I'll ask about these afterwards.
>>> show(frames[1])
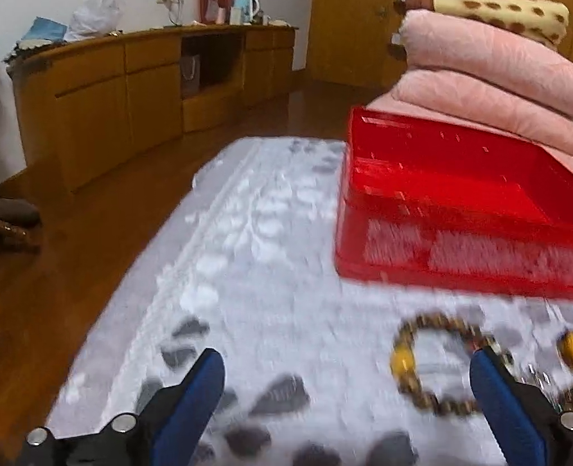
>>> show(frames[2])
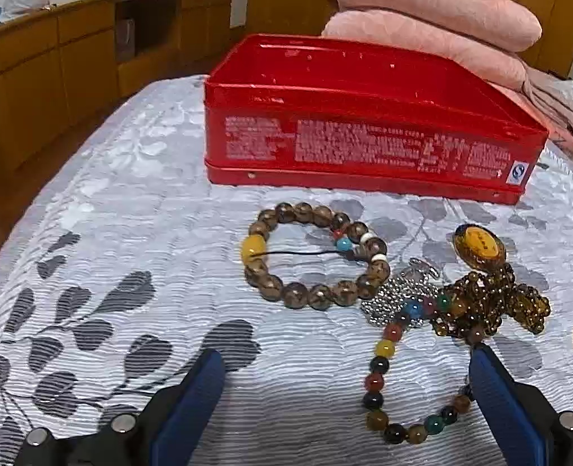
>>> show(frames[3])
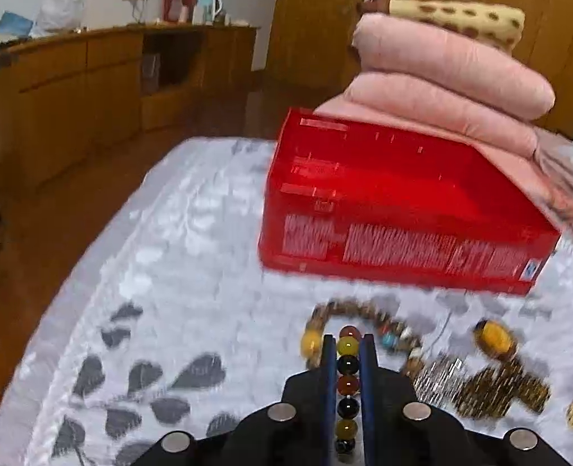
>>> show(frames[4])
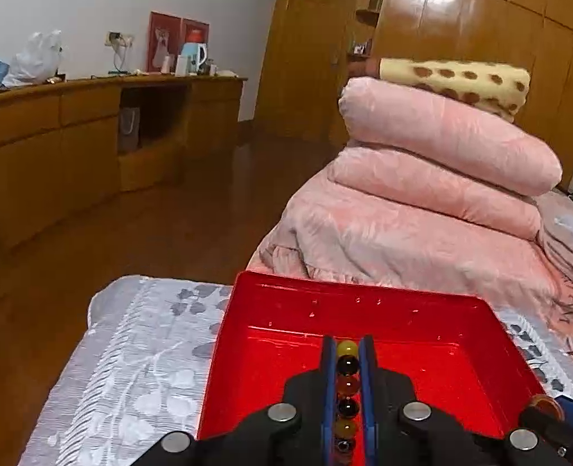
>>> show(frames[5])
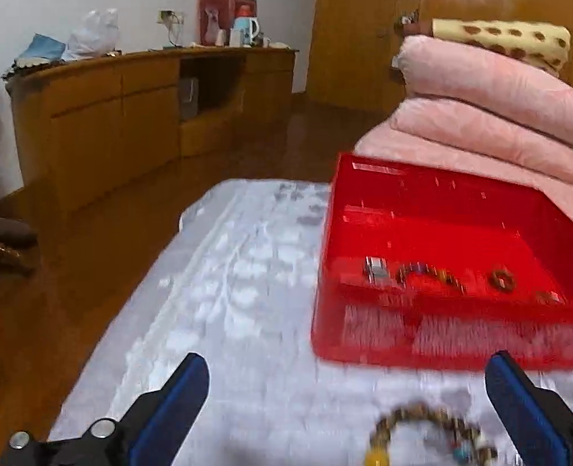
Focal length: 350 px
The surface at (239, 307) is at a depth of 0.25 m.
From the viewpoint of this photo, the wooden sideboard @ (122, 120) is 1.40 m away.
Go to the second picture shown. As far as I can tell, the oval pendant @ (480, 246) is 0.18 m from the camera.
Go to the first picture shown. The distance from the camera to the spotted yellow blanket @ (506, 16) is 0.72 m.
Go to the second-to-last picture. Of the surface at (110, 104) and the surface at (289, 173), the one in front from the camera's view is the surface at (110, 104).
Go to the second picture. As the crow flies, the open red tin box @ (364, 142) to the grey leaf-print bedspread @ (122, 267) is 0.16 m.
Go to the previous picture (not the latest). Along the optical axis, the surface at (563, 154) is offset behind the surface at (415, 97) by 1.70 m.
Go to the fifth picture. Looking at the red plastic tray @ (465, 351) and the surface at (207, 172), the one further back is the surface at (207, 172).
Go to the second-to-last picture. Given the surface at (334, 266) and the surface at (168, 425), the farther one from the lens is the surface at (334, 266).
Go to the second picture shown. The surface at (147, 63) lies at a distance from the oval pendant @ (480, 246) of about 2.05 m.
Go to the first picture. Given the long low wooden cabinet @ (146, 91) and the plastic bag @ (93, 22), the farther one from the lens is the long low wooden cabinet.
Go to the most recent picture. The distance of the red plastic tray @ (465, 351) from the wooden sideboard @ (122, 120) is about 1.61 m.
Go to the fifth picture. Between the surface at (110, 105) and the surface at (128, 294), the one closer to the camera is the surface at (128, 294).
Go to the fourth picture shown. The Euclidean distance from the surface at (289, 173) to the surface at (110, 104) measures 1.40 m.
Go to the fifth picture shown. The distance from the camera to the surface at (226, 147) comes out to 2.10 m.
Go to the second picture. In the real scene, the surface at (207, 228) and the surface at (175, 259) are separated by 0.03 m, point to point.
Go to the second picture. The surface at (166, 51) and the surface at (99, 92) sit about 0.58 m from each other.
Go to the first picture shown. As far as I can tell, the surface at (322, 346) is 0.18 m from the camera.
